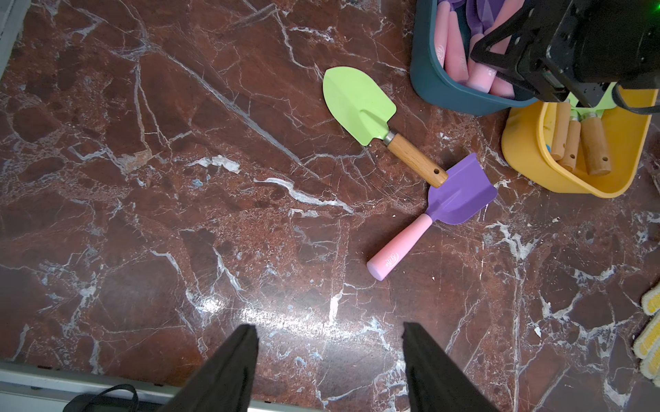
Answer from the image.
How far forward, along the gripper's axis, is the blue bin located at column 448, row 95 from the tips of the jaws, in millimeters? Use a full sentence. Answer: The forward offset of the blue bin located at column 448, row 95 from the gripper's fingertips along the gripper's axis is 239 millimeters.
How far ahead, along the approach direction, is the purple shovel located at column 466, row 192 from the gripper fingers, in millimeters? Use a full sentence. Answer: The approach-axis offset between the TCP and the purple shovel located at column 466, row 192 is 226 millimeters.
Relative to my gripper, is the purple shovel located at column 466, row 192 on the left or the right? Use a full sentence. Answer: Compared with the jaws, the purple shovel located at column 466, row 192 is off to the right.
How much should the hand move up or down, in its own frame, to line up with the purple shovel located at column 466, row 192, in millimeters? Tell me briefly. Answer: Move the gripper 40 millimeters down.
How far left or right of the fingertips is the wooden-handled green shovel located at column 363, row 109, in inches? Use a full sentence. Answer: To line the gripper up with the wooden-handled green shovel located at column 363, row 109, it needs to move 1.8 inches to the right.
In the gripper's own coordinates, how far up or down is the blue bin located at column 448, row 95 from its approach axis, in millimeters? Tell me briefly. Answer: Move the gripper 73 millimeters up.
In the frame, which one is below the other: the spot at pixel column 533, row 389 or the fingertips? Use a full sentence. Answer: The spot at pixel column 533, row 389 appears below the fingertips in the frame.
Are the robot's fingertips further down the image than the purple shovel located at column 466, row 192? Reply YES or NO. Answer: YES.
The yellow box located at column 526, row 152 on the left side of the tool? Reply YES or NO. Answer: NO
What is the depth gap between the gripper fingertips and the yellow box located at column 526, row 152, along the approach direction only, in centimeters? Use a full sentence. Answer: Counting only the direction the gripper points, the yellow box located at column 526, row 152 is ahead of the jaw tips by 23.3 centimeters.
